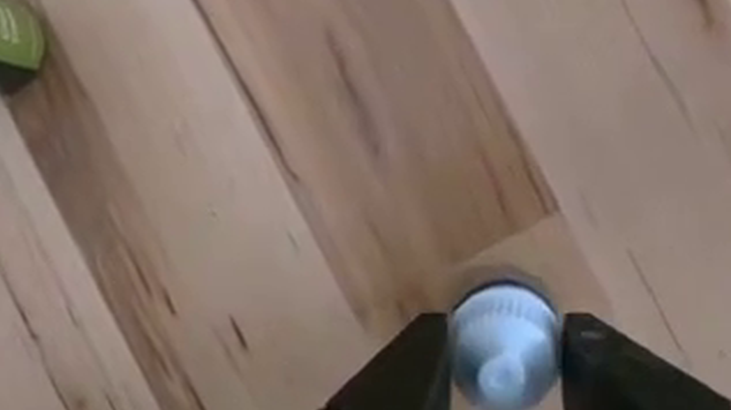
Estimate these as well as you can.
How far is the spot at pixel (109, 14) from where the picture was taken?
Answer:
~15.2 centimetres.
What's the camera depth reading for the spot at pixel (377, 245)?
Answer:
~14.2 centimetres.
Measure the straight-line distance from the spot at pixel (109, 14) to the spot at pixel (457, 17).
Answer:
~6.9 centimetres.
